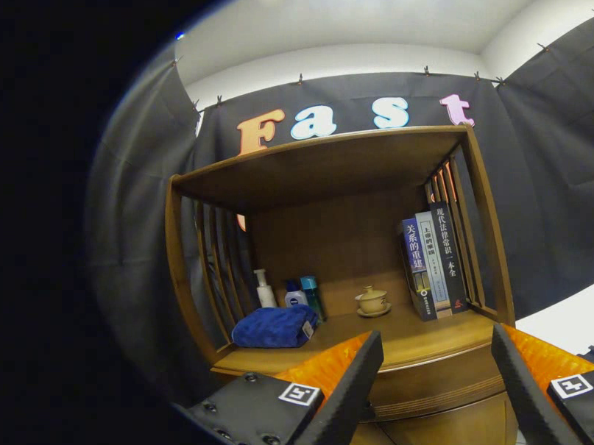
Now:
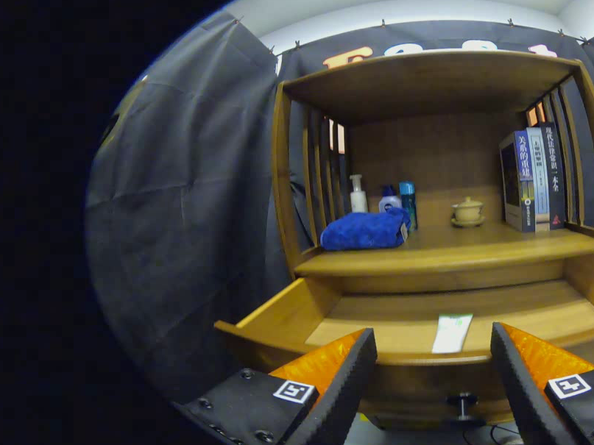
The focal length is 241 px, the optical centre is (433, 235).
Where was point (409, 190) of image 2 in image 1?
[311, 284]
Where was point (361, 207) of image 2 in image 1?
[268, 302]
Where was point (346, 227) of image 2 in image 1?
[252, 327]
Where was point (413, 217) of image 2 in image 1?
[319, 310]
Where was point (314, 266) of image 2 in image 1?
[228, 365]
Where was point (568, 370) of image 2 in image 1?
on the gripper
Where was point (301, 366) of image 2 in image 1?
on the gripper
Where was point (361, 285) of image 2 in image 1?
hidden
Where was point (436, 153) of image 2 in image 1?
[335, 240]
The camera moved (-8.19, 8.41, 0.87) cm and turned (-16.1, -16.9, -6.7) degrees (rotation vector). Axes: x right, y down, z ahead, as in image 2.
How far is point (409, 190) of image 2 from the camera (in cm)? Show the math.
Same point in image 1: (311, 284)
Lens distortion: too large to triangulate
Depth by eye ≈ 64.7 cm
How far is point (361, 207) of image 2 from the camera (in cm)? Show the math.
Same point in image 1: (268, 302)
Lens distortion: too large to triangulate
Depth by eye ≈ 67.2 cm
